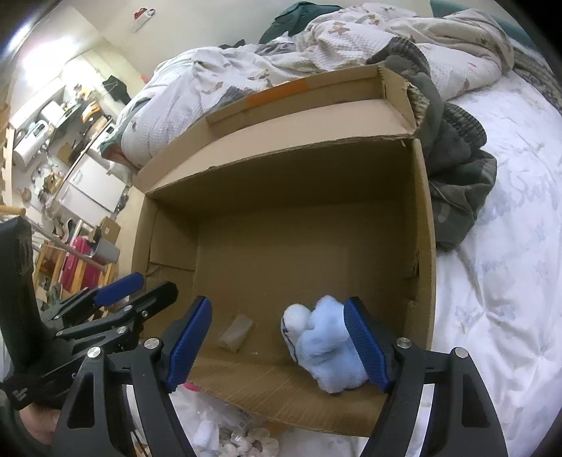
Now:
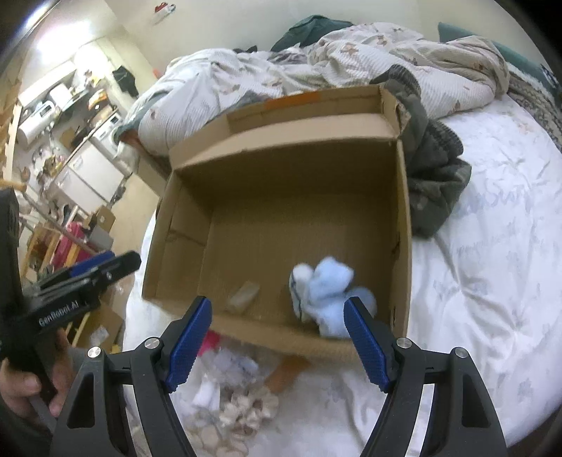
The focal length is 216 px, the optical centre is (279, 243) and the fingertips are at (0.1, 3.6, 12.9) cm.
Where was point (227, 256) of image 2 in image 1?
[217, 284]
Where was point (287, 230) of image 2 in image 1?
[281, 252]
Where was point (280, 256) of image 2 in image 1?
[273, 285]
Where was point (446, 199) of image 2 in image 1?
[472, 206]
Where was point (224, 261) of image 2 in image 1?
[214, 289]
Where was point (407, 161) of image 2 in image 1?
[426, 162]
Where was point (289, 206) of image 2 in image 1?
[281, 222]
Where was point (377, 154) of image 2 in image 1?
[386, 155]
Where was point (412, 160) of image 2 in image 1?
[428, 157]
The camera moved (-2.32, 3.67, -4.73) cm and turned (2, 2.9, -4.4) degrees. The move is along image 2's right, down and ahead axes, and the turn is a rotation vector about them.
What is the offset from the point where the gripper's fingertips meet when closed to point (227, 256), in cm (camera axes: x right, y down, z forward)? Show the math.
Same point in image 1: (217, 284)
Lens distortion: small
Without the rotation = (217, 284) rotated by (-2, -2.9, 4.4) degrees = (201, 287)
Shift in y = 287 − 256 = 31 px
Pixels from centre = 287 − 243 = 44 px
Depth = (focal length × move down − pixels from centre × move ahead) ÷ shift = (216 × 3.67 − 44 × (-4.73)) ÷ 31 = (792.72 − (-208.12)) ÷ 31 = 1000.84 ÷ 31 = 32.3 cm
Right of the camera = (x − centre x) × depth ÷ focal length = (227 − 279) × 32.3 ÷ 216 = -7.8 cm
Down from the camera = (y − centre y) × depth ÷ focal length = (256 − 243) × 32.3 ÷ 216 = 1.9 cm
Offset = (right, down, depth) − fingertips = (-7.8, 1.9, 32.3) − (0.1, 3.6, 12.9) = (-7.9, -1.7, 19.4) cm
If I closed now, would that point be between the fingertips? no
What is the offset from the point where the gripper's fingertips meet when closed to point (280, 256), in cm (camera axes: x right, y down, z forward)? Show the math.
Same point in image 1: (273, 285)
Lens distortion: small
Without the rotation = (273, 285) rotated by (-2, -2.9, 4.4) degrees = (258, 292)
Shift in y = 292 − 256 = 36 px
Pixels from centre = 292 − 243 = 49 px
Depth = (focal length × move down − pixels from centre × move ahead) ÷ shift = (216 × 3.67 − 49 × (-4.73)) ÷ 36 = (792.72 − (-231.77)) ÷ 36 = 1024.49 ÷ 36 = 28.5 cm
Right of the camera = (x − centre x) × depth ÷ focal length = (280 − 279) × 28.5 ÷ 216 = 0.1 cm
Down from the camera = (y − centre y) × depth ÷ focal length = (256 − 243) × 28.5 ÷ 216 = 1.7 cm
Offset = (right, down, depth) − fingertips = (0.1, 1.7, 28.5) − (0.1, 3.6, 12.9) = (0.0, -1.9, 15.6) cm
If I closed now, would that point be between the fingertips? no
